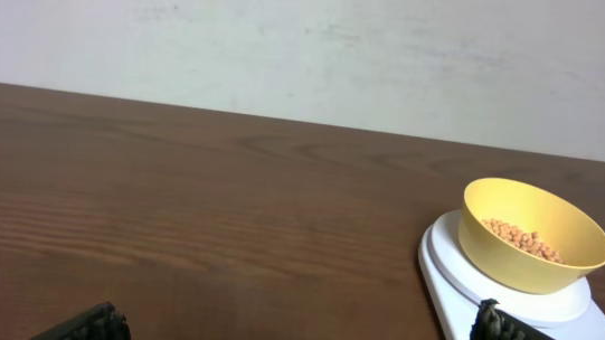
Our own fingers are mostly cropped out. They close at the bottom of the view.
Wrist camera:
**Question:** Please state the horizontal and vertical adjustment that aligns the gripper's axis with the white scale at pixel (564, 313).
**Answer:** In gripper coordinates, pointing the fingers straight at the white scale at pixel (564, 313) calls for a shift of 21.0 centimetres to the right and 13.4 centimetres down.

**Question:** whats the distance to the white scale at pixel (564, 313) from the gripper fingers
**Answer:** The Euclidean distance from the gripper fingertips to the white scale at pixel (564, 313) is 28.9 centimetres.

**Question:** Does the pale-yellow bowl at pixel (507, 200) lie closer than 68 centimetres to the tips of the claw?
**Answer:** yes

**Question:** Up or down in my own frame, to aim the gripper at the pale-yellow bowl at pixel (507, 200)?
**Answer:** In the tool frame, pointing straight at the pale-yellow bowl at pixel (507, 200) requires the gripper to move down.

